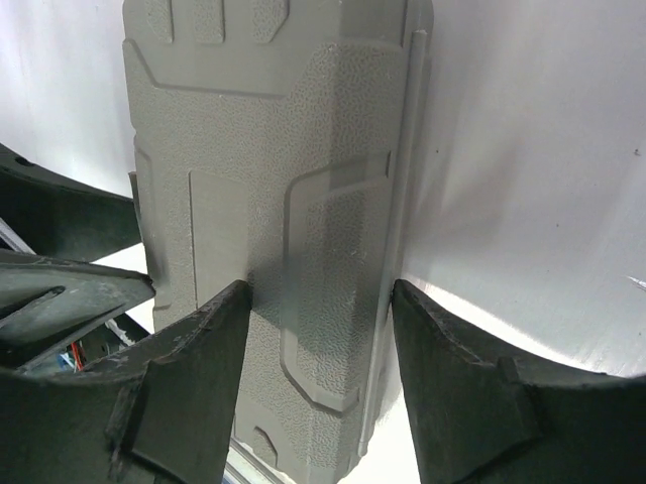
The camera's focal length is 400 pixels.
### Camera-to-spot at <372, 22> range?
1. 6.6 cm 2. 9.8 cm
2

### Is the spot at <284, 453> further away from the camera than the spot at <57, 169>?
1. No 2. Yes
1

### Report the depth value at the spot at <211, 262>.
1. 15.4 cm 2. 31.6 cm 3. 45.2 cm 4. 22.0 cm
1

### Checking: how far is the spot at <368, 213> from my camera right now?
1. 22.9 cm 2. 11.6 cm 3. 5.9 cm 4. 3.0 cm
2

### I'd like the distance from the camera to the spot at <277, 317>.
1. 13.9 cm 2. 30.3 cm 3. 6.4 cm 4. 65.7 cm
1

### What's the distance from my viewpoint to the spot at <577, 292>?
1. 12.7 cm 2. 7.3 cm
1

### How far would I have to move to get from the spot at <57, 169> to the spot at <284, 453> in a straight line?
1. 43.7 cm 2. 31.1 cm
2

